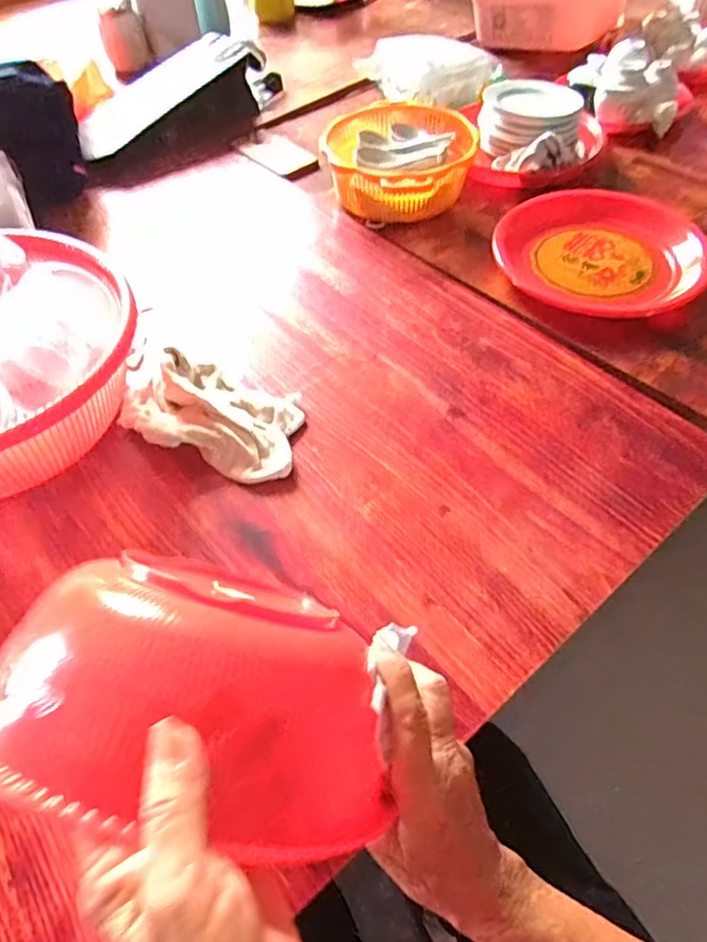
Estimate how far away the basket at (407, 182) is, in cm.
84.0
